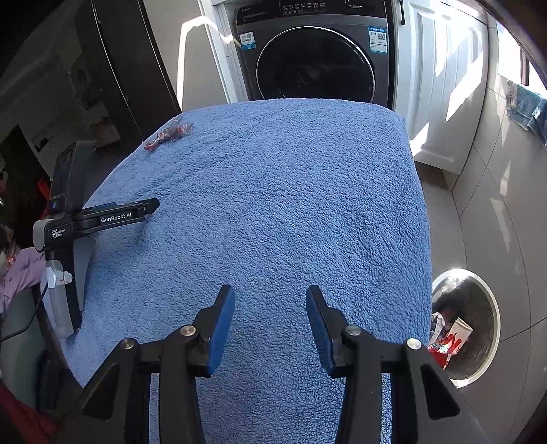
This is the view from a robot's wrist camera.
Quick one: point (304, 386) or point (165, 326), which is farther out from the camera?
point (165, 326)

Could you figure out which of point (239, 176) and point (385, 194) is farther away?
point (239, 176)

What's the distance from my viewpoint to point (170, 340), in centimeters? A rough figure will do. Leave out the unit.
7

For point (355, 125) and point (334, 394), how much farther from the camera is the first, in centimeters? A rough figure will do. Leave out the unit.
19

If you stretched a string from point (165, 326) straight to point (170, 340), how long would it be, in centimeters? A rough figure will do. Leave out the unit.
11

